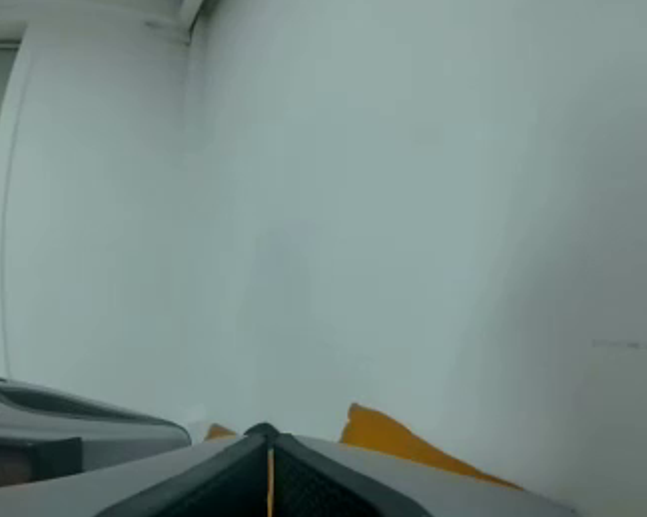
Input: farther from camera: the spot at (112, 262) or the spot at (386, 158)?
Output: The spot at (112, 262).
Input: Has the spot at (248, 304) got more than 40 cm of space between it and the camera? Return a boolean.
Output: True
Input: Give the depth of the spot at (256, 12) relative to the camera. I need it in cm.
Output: Approx. 98.9 cm.
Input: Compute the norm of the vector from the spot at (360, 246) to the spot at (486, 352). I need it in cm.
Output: Approx. 29.2 cm.
